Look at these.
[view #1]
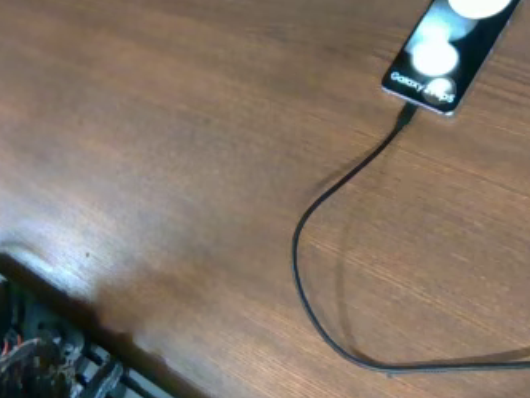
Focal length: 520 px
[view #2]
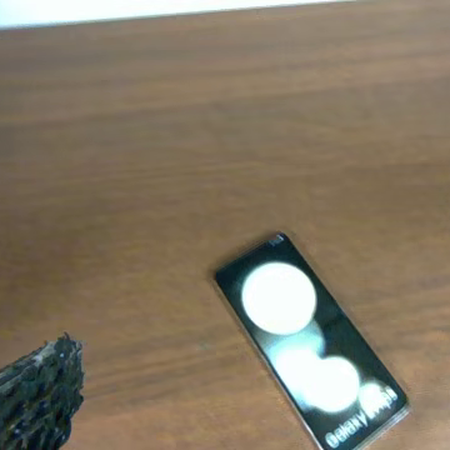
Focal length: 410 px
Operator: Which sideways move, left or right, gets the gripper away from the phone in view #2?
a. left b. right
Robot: a
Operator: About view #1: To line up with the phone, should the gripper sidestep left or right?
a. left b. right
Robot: b
